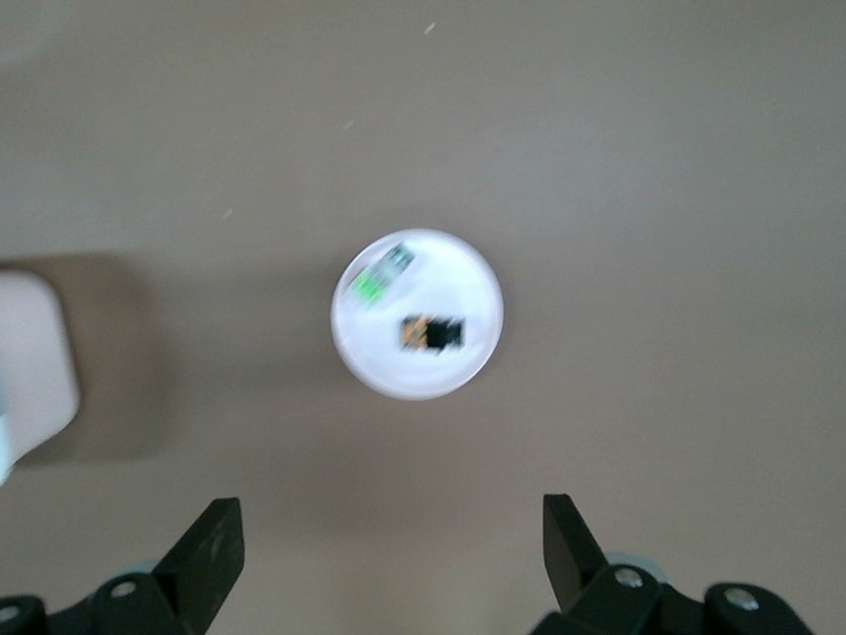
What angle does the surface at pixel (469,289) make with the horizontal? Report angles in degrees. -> roughly 5°
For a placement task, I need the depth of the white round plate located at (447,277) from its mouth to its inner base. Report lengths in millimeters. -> roughly 14 mm
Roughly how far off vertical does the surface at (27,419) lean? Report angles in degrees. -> roughly 11°
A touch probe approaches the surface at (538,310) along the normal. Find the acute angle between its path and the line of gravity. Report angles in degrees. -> roughly 0°
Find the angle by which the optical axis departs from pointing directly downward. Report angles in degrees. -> roughly 11°
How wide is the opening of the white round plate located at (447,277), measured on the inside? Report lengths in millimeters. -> roughly 175 mm
